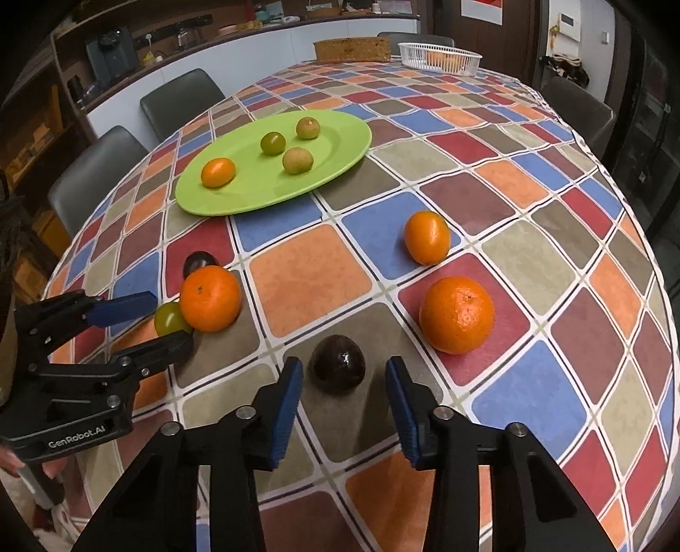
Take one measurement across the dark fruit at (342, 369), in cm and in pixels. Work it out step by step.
Actual size ≈ 2.8 cm
Opposite edges: (313, 350), (361, 382)
Size in pixels = √((361 - 313)² + (382 - 350)²) = 58 px
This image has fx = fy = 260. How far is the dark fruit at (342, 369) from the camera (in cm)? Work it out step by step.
Distance = focal length · actual size / size in pixels = 260 · 2.8 / 58 = 12.6 cm
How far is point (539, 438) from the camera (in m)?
0.10
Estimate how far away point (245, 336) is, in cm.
15.1
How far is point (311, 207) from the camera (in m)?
0.21
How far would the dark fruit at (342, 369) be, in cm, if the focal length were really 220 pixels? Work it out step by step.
Distance = focal length · actual size / size in pixels = 220 · 2.8 / 58 = 10.6 cm
